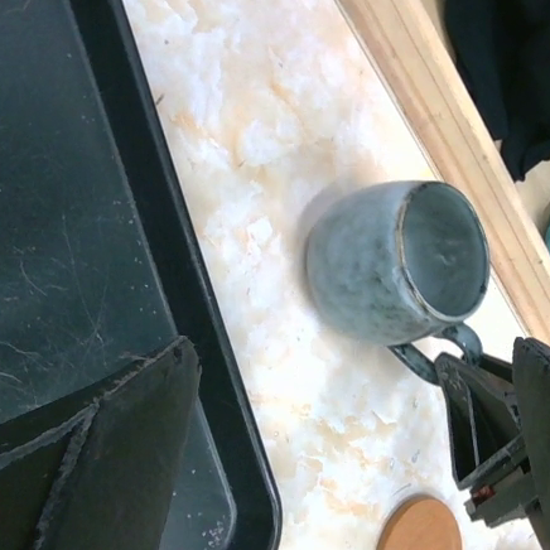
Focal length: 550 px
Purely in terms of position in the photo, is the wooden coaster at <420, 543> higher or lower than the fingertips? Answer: The wooden coaster at <420, 543> is lower in the photo.
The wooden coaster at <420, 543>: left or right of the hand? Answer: In this image, the wooden coaster at <420, 543> sits on the gripper's right.
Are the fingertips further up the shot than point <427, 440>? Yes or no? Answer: Yes.
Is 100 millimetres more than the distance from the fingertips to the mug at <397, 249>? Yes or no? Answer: No
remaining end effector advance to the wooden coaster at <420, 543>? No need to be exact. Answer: Projected onto the approach axis, the distance from the fingertips to the wooden coaster at <420, 543> comes to 0.02 metres.
